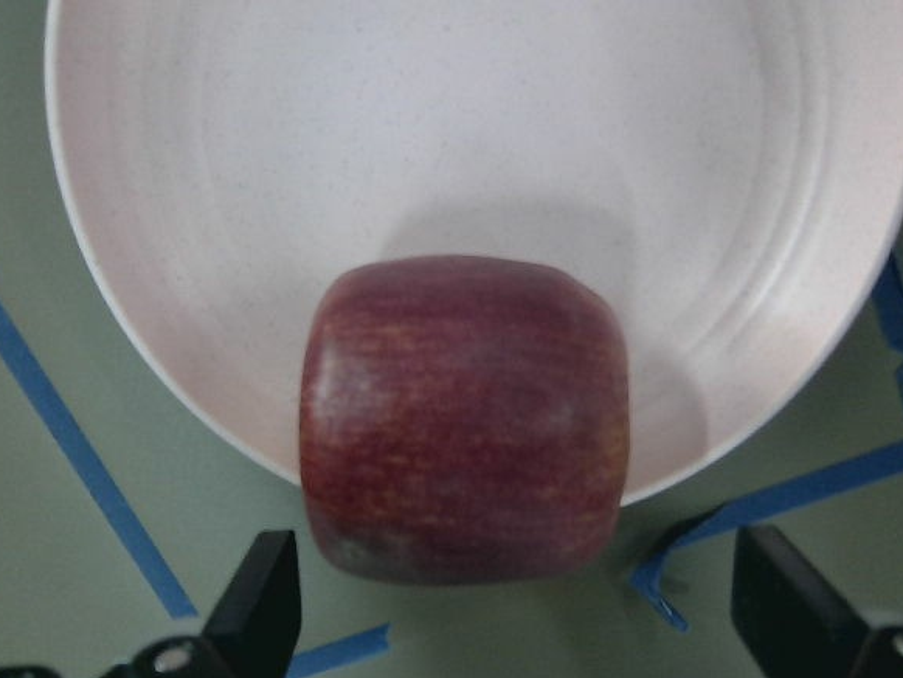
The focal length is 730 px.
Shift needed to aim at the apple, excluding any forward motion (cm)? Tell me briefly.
Translate 1.0cm left and 3.5cm up.
